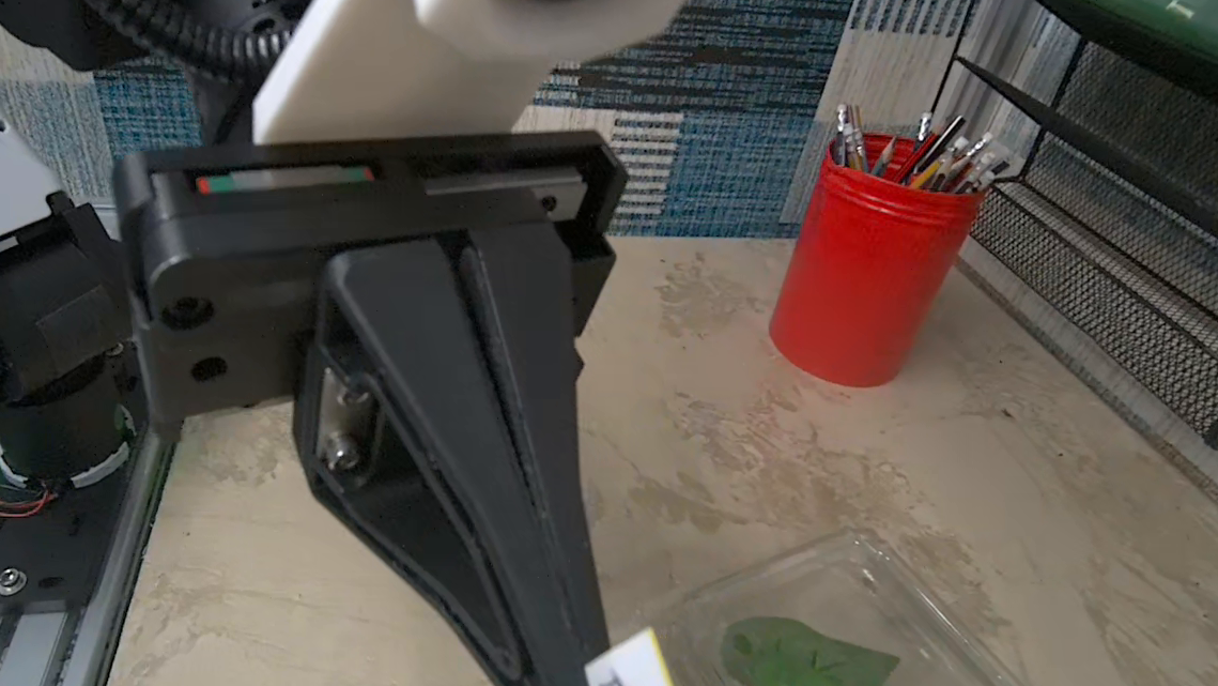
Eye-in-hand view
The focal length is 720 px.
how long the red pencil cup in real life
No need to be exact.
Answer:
About 150 millimetres
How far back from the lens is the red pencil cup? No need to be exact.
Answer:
About 510 millimetres
